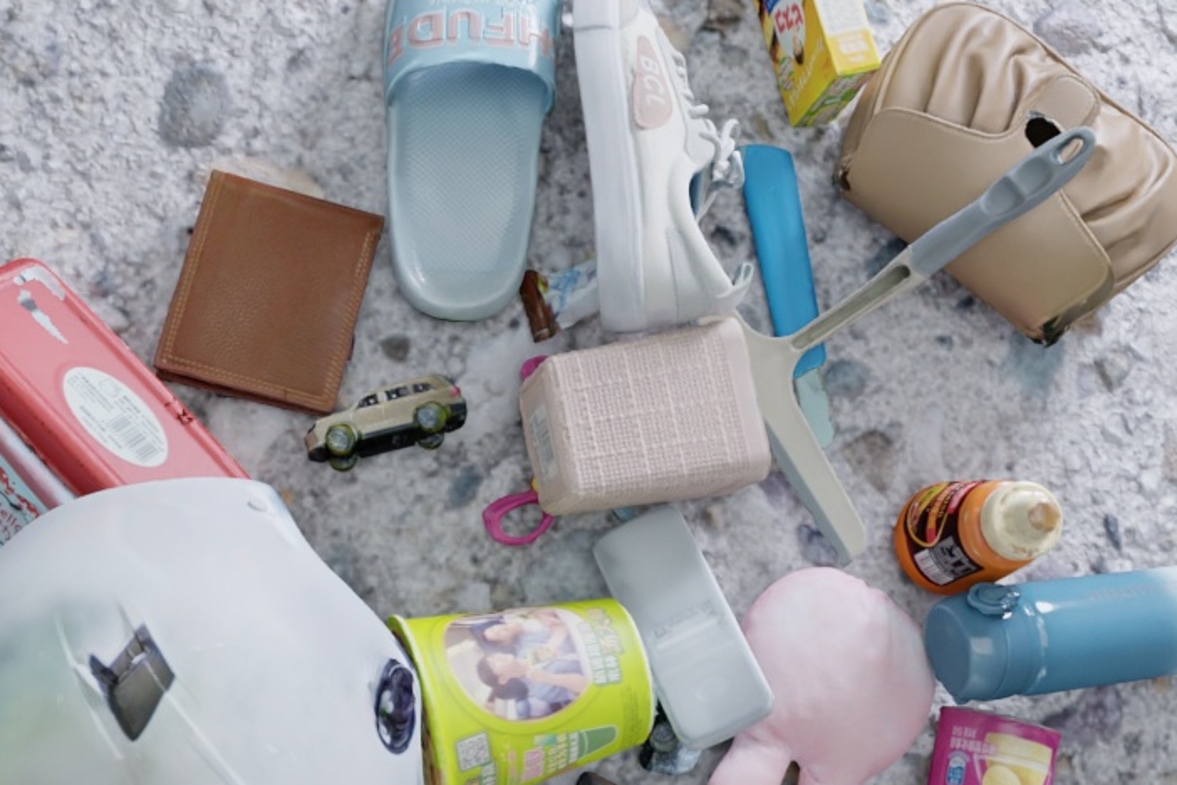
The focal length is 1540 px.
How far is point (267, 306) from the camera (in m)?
0.839
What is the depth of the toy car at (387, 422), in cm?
84.8
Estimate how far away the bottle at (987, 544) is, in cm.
84.4
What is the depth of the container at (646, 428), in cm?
84.1
